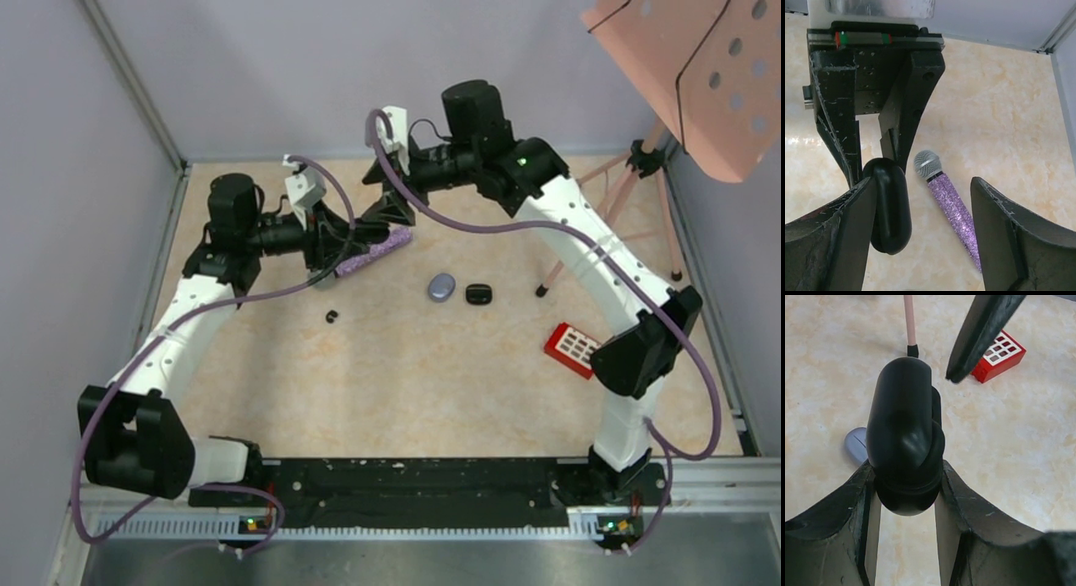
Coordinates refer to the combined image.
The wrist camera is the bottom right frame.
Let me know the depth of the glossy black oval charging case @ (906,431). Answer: About 10.4cm from the camera.
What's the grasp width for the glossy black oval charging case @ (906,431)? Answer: It's about 2.8cm across.
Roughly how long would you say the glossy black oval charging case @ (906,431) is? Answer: I'd say 6.4cm.
